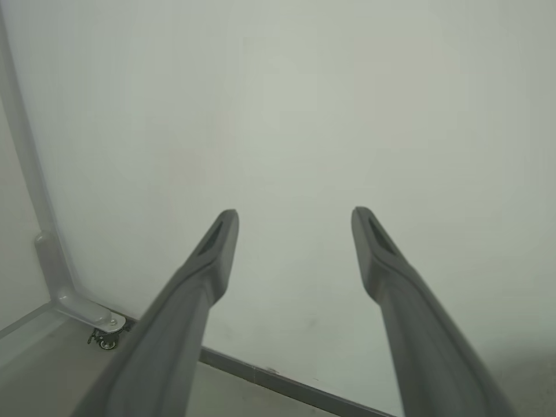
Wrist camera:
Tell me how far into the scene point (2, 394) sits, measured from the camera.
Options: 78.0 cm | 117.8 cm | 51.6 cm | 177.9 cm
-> 51.6 cm
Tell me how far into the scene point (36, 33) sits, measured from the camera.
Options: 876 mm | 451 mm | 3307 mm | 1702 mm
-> 451 mm
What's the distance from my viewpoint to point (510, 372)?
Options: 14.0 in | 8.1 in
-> 14.0 in
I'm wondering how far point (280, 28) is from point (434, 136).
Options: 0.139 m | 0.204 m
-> 0.204 m
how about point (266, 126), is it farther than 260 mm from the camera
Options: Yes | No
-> Yes
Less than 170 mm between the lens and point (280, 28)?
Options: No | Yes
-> No
